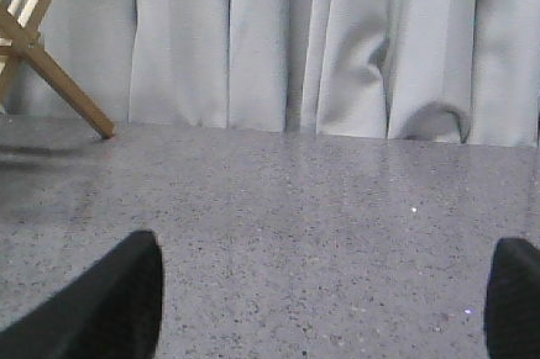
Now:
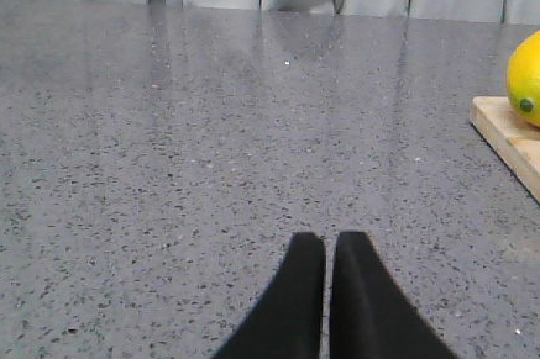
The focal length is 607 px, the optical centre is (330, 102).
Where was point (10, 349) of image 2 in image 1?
out of view
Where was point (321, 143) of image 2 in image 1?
[450, 320]
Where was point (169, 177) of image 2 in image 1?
[304, 355]
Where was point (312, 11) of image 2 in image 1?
[437, 140]
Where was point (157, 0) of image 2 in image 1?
[292, 127]
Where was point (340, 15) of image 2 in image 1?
[466, 145]
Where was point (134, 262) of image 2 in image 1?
out of view
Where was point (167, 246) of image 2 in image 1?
out of view
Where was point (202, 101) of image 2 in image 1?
[333, 258]
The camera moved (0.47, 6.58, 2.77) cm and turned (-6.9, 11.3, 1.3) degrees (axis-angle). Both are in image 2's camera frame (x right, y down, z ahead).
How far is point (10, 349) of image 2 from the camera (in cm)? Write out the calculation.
Same point in image 1: out of view, so can't triangulate
Depth ≈ 21.8 cm
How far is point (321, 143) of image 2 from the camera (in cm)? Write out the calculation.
Same point in image 1: (450, 320)
Lens distortion: small
Without the rotation = (450, 320) rotated by (6.9, -11.3, -1.3) degrees = (330, 236)
Parallax in y = 236 - 143 = 93 px
Pixels from centre = 236 - 102 = 134 px
Depth = (focal length · move down - pixels from centre · move ahead) / parallax = (607 · 6.58 - 134 · 2.77) / 93 = (3994.06 - 371.18) / 93 = 3622.88 / 93 = 39.0 cm
